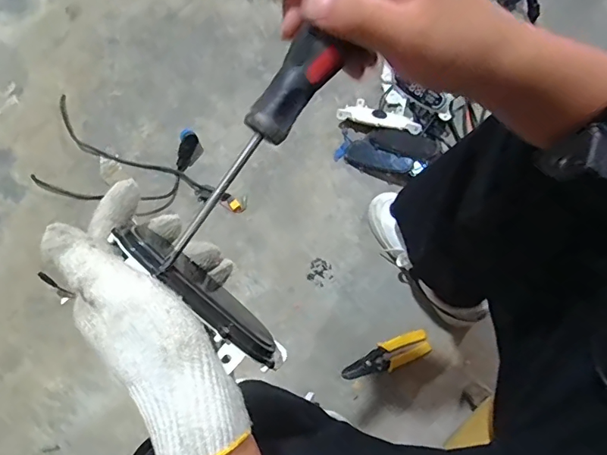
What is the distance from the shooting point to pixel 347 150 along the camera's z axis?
89.5 cm

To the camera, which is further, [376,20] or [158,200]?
[158,200]

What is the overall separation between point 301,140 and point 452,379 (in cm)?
51.9

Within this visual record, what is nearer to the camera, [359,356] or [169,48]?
[359,356]

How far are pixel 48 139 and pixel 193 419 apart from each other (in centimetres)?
81.1

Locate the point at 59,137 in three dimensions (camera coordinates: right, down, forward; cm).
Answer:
(-47.8, -17.6, 87.3)

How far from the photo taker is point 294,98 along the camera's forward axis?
265 mm

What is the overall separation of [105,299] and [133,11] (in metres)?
0.872

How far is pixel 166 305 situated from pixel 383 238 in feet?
2.069

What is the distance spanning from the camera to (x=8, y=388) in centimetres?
78.7

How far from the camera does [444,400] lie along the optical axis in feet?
2.624

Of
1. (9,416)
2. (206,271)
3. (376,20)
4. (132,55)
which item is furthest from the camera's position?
(132,55)

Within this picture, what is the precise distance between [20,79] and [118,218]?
82.1 cm

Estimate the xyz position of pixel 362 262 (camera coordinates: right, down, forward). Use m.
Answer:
(0.109, 0.065, 0.857)

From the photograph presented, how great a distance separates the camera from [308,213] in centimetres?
87.3

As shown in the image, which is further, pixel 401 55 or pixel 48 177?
pixel 48 177

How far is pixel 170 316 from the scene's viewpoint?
249 millimetres

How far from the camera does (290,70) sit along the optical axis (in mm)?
262

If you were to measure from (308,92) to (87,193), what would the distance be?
71.5 centimetres

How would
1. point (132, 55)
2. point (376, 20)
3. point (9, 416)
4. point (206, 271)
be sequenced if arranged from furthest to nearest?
point (132, 55) → point (9, 416) → point (206, 271) → point (376, 20)

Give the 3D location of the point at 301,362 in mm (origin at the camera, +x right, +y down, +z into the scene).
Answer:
(-3, 242, 812)

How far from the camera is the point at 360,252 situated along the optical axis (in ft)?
2.825

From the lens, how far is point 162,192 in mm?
863
